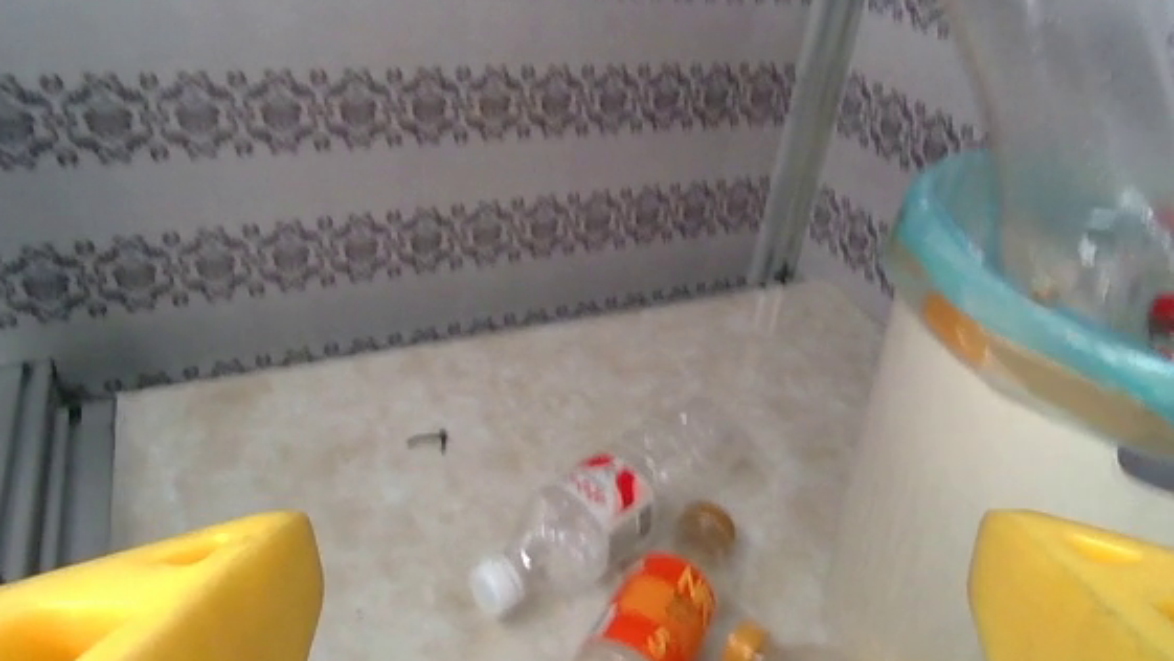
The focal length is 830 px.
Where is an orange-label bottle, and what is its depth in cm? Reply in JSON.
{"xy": [664, 607], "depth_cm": 46.3}
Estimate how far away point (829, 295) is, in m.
0.927
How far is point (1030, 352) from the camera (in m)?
0.336
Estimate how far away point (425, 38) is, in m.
0.684
